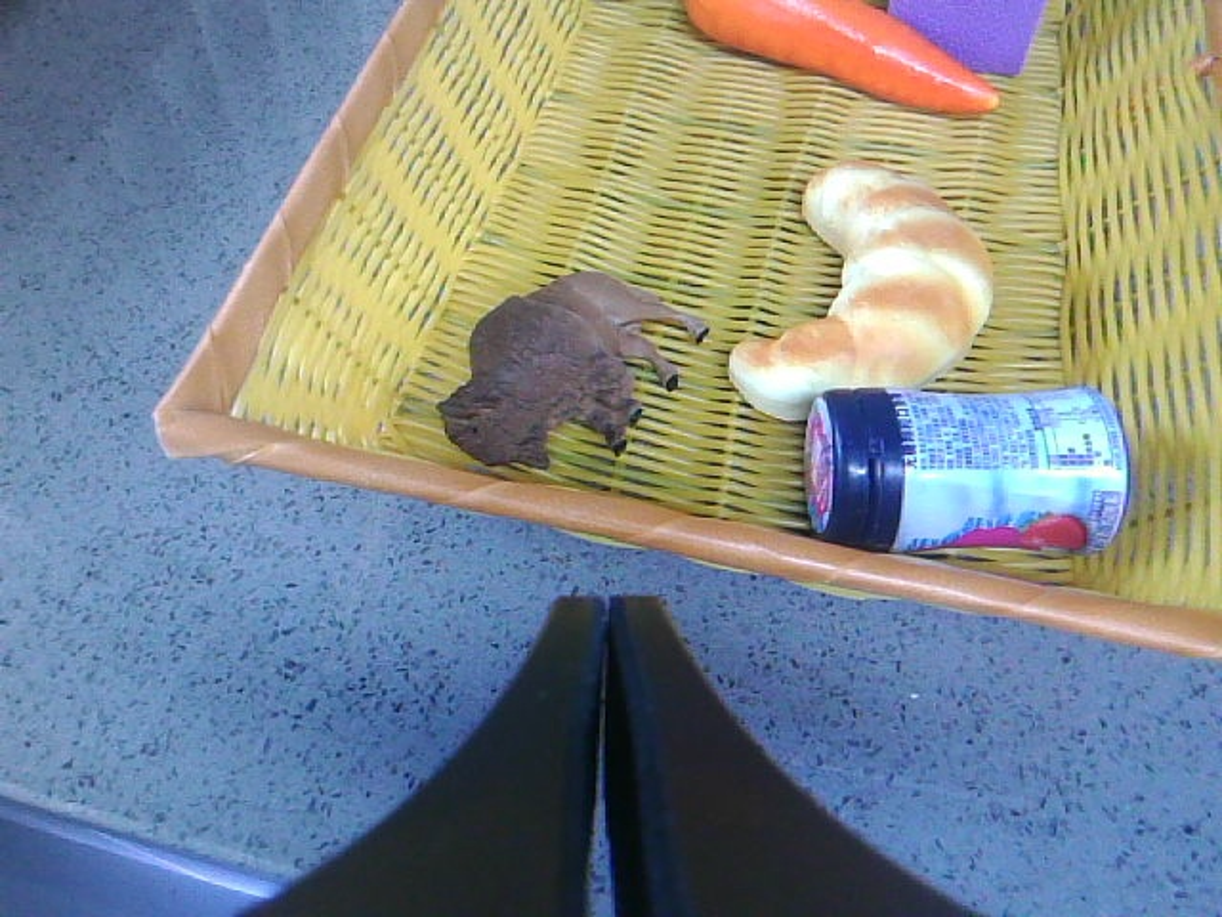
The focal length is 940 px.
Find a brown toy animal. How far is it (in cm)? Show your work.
Pixel: (554, 369)
Edges: (475, 329), (637, 416)
Span in pixels = sqrt((637 - 475)**2 + (416 - 329)**2) = 184 px
Real span ~ 5.8 cm
Depth = focal length * real span / span in pixels = 940 * 5.8 / 184 = 29.6 cm
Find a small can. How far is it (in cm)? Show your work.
Pixel: (965, 472)
Edges: (968, 394), (968, 549)
Span in pixels = 549 - 394 = 155 px
Real span ~ 4.4 cm
Depth = focal length * real span / span in pixels = 940 * 4.4 / 155 = 26.7 cm
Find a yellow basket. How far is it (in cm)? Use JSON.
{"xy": [344, 455], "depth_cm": 22.2}
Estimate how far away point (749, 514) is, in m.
0.292
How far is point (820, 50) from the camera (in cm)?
39.2
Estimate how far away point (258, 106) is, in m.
0.396
